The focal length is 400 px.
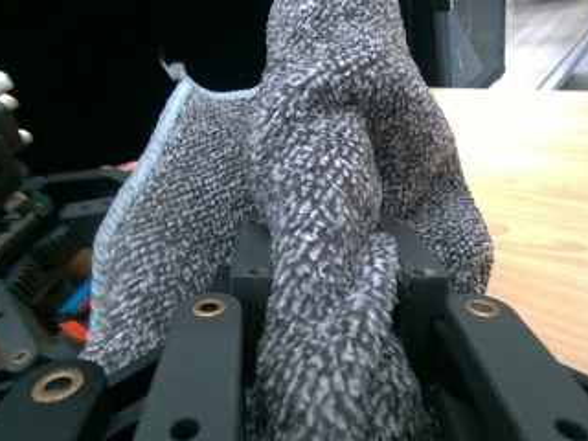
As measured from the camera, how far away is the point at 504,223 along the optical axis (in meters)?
0.312

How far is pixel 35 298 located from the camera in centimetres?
16.3

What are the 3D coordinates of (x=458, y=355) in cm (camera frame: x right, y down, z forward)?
(2.7, 2.2, 6.6)

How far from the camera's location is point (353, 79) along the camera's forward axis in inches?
3.42

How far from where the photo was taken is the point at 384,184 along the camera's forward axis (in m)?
0.101

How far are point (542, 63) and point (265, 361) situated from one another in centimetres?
232.3

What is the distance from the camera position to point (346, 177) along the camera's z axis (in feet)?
0.261

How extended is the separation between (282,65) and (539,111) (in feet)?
1.426

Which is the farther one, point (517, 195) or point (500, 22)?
point (500, 22)

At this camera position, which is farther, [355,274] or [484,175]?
[484,175]

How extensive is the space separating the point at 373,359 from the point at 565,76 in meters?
1.750

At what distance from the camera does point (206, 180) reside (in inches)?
4.46

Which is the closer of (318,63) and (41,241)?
(318,63)

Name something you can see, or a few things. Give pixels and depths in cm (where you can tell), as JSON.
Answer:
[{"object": "cube", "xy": [74, 313]}, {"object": "grey knitted cloth", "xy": [333, 228], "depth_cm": 7.5}]

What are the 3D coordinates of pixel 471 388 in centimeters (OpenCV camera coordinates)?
(2.7, 2.6, 6.1)

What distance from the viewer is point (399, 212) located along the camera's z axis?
0.106 metres

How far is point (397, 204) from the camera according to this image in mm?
105

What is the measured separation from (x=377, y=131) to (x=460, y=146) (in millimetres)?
365
